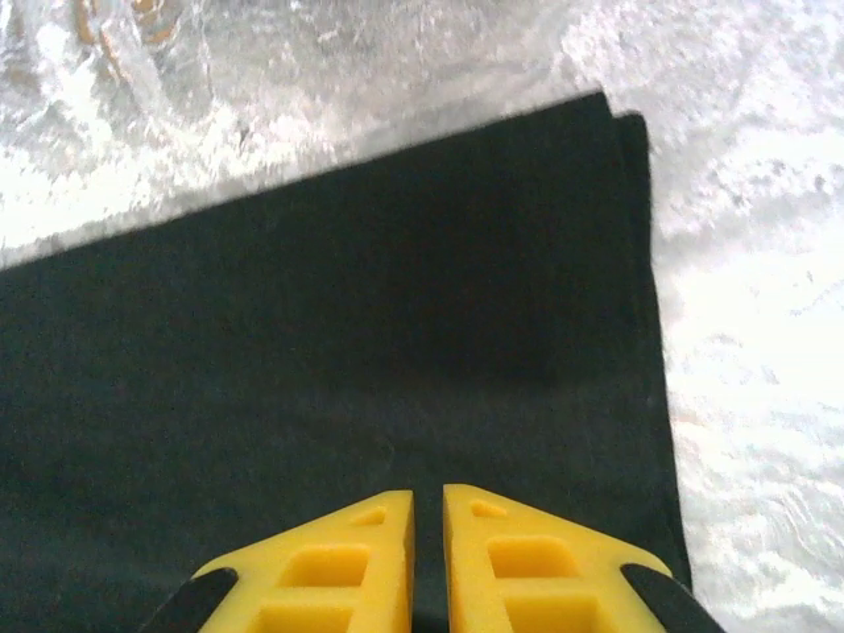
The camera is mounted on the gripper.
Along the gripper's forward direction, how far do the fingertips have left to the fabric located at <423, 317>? around 1.4 in
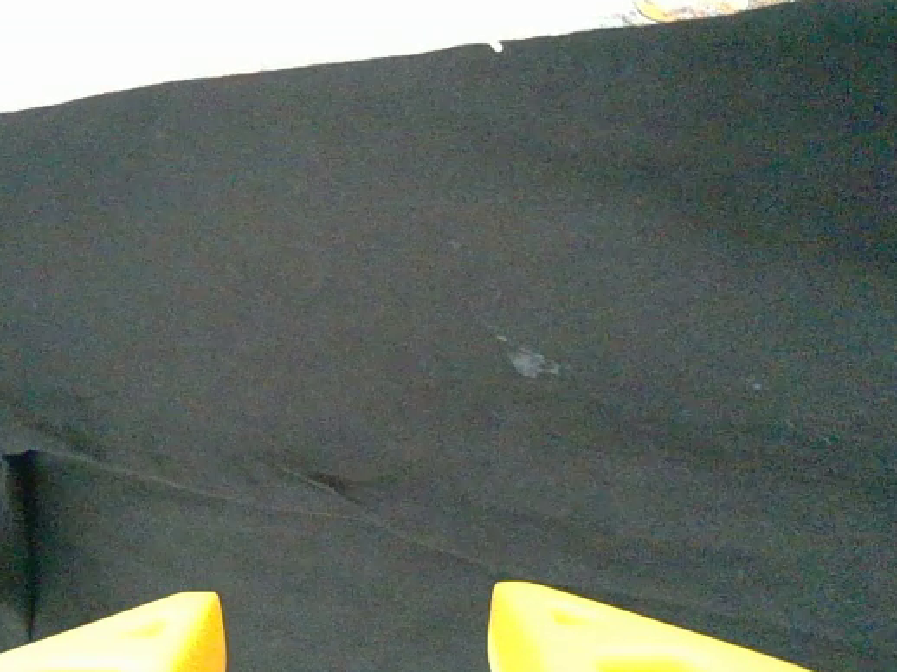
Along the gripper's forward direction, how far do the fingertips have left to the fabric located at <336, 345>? around 5.4 in
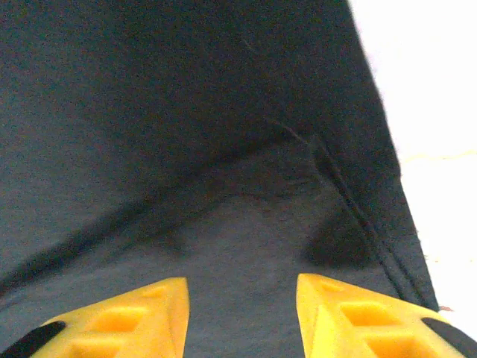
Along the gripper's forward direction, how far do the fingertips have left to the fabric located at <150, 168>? around 0.4 in
